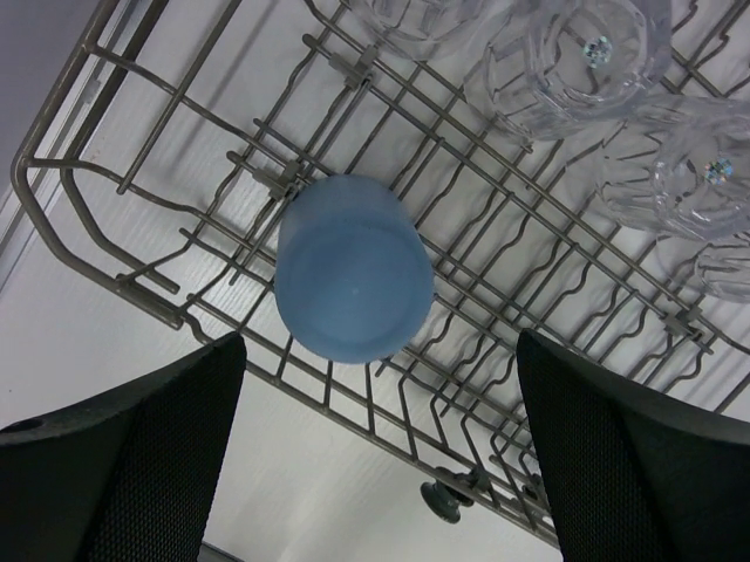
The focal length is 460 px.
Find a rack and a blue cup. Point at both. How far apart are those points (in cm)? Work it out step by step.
Rack: pixel (522, 252), depth ≈ 31.6 cm
Blue cup: pixel (353, 262), depth ≈ 17.0 cm
Gap in the image plane ≈ 10.8 cm
Depth gap = 31.6 − 17.0 = 14.6 cm
Straight-line distance = √(gap in the image plane² + depth gap²) = √(10.8² + 14.6²) = 18.2 cm
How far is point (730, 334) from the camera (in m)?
0.343
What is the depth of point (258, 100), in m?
0.282
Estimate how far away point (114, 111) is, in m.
0.281
